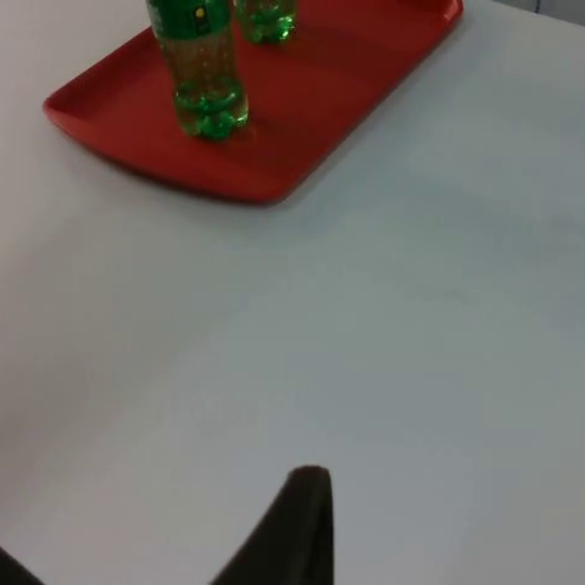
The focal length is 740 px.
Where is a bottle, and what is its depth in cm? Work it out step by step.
Location: (193, 31)
Edges: (171, 71), (235, 60)
Size in pixels = √((235 − 171)² + (71 − 60)²) = 65 px
True size ≈ 5.2 cm
Distance from the camera = focal length × true size ÷ size in pixels = 740 × 5.2 ÷ 65 = 59.2 cm
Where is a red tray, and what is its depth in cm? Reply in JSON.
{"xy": [315, 84], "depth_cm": 68.9}
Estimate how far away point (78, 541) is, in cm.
41.5
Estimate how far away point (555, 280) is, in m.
0.53
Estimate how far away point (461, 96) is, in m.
0.67
